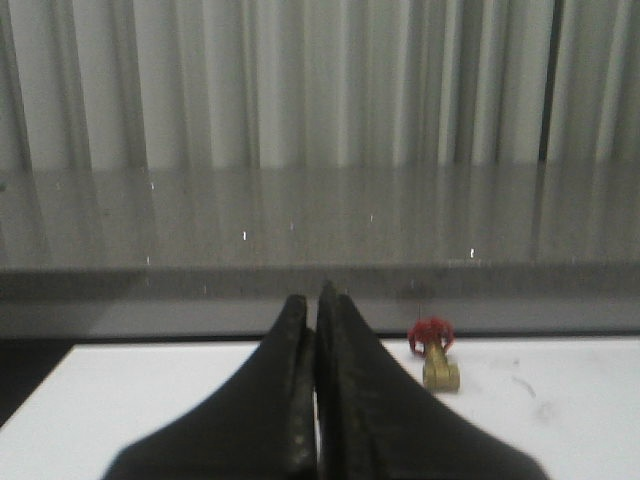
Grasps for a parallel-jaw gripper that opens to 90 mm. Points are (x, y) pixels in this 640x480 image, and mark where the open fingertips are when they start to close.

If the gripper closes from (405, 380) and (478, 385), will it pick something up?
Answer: Yes

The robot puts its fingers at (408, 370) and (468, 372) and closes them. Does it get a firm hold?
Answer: Yes

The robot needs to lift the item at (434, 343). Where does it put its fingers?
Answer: [[396, 345], [467, 348]]

